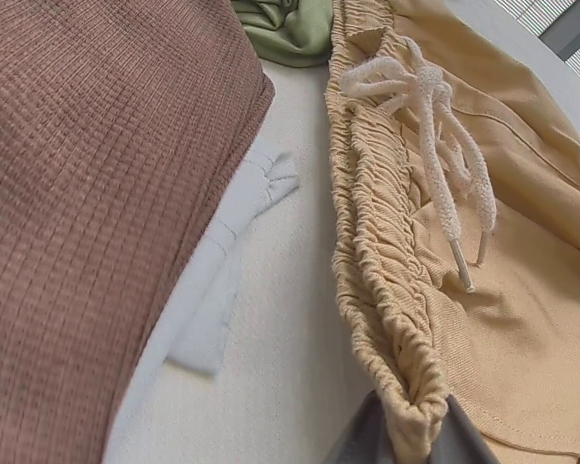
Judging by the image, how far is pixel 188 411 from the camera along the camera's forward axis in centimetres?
9.0

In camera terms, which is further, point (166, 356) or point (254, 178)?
point (254, 178)

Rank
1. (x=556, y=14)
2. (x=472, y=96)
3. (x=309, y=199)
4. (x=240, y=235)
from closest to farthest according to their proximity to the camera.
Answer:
(x=240, y=235), (x=309, y=199), (x=472, y=96), (x=556, y=14)

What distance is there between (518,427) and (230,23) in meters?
0.205

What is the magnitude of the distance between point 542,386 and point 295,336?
10.7 cm

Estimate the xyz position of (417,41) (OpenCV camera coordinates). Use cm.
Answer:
(6.9, -11.3, 17.5)

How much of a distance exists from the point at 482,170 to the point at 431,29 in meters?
0.108

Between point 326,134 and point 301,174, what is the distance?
1.23 inches

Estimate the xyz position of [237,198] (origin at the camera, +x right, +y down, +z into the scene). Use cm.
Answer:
(-1.7, -1.1, 11.4)

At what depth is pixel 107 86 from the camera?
0.090 meters

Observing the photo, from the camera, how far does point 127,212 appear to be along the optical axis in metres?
0.085

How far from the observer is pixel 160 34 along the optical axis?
0.372ft

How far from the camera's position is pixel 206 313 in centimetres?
10.1

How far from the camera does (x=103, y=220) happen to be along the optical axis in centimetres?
8.0

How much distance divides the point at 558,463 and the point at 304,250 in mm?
131

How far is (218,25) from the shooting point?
0.460ft

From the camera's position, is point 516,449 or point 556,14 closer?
point 516,449

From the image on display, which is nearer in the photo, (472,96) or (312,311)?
(312,311)

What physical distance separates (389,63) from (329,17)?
6.8 centimetres

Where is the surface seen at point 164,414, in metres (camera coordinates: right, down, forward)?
(-0.035, 0.046, 0.087)

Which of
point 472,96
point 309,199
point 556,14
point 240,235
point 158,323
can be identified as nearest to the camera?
point 158,323

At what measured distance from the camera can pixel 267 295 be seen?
0.115m

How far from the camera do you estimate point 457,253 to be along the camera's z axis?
0.379 feet
